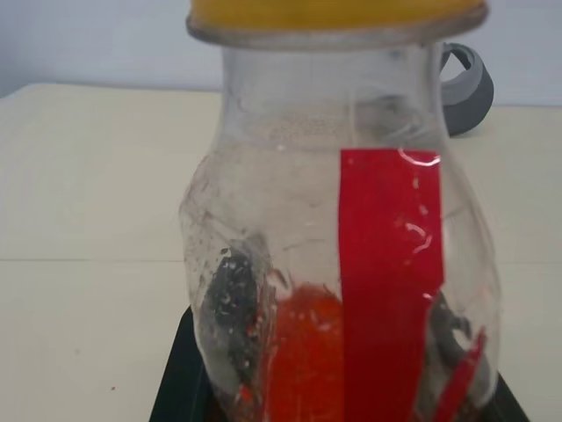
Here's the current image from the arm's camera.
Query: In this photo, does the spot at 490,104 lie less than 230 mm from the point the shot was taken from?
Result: No
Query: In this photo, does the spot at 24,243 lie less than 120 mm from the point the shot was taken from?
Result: No
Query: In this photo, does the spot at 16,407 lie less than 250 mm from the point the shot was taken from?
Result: Yes
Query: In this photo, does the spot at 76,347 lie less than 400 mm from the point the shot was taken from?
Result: Yes
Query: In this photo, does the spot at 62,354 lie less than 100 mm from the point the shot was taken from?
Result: No
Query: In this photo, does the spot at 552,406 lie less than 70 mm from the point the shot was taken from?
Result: No
